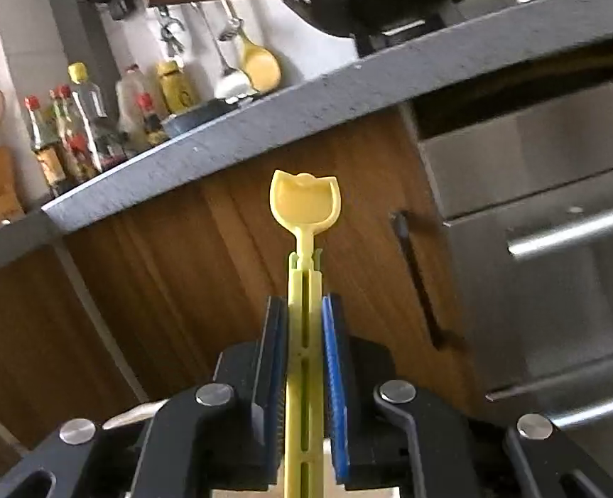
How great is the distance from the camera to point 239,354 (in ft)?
0.32

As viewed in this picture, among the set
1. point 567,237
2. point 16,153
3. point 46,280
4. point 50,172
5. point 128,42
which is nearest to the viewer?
point 567,237

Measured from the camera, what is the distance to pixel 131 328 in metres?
0.56

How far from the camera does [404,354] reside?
45.1cm

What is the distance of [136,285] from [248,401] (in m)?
0.48

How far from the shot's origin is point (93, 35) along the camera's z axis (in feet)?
3.07

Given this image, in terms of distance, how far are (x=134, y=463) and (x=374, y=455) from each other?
4.3 cm

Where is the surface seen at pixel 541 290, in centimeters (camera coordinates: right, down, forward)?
(22.8, 4.5, 38.2)

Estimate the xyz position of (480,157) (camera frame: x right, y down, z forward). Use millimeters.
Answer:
(152, -77, 354)

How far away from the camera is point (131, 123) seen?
0.90 meters

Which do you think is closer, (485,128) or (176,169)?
(485,128)

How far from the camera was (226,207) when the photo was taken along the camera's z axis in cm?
44.1

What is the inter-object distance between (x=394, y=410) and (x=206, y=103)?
2.319ft

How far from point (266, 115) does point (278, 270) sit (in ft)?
0.54

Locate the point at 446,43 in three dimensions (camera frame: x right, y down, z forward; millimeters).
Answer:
(109, -156, 298)

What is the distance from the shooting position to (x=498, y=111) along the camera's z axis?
344mm

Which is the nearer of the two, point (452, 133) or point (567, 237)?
point (567, 237)

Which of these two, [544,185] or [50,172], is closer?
[544,185]

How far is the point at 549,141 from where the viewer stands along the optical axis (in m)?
0.33

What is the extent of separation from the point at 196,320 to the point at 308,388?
0.43 m

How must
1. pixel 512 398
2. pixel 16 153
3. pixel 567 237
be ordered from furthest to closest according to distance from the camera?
pixel 16 153 > pixel 512 398 > pixel 567 237

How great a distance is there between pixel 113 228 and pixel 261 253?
0.643ft

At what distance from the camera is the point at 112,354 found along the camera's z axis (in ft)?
1.89
